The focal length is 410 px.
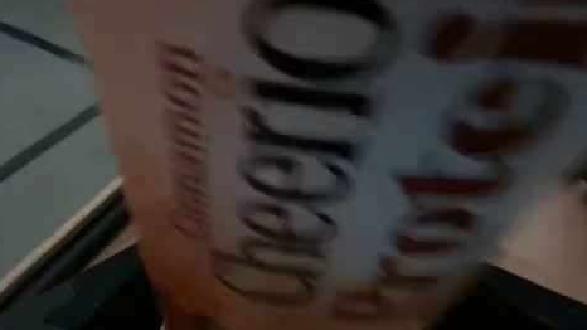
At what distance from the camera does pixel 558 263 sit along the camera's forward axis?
0.33 meters

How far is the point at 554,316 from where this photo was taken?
66 millimetres

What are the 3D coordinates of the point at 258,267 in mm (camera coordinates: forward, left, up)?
(66, 6, -17)

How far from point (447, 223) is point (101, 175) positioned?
5.190 feet

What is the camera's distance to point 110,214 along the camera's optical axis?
290mm

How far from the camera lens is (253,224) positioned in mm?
60

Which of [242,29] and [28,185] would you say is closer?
[242,29]

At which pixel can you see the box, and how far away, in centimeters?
[358, 142], 5.0 centimeters

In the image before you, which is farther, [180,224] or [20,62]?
[20,62]

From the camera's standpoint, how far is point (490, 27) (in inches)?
1.66

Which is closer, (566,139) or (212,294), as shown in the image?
(566,139)

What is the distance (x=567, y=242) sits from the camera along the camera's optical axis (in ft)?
1.12

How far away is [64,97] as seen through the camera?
5.797 feet

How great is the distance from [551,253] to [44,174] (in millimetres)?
1563

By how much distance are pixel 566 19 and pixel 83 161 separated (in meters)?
1.68

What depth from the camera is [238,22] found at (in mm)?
43

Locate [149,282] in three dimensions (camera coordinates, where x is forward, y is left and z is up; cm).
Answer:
(8.2, 3.0, -2.5)

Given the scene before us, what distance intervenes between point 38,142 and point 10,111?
265 mm
